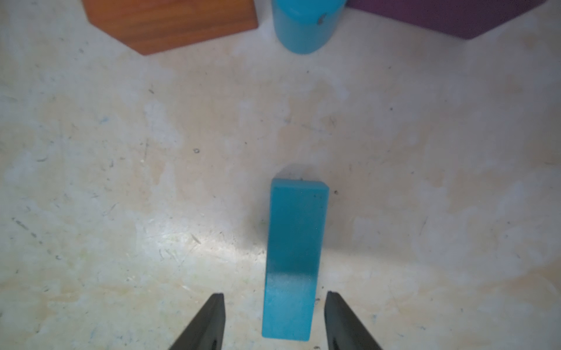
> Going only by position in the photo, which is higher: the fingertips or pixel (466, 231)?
Pixel (466, 231).
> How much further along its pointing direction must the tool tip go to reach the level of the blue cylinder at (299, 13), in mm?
20 millimeters.
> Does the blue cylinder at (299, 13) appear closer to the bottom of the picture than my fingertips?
No.
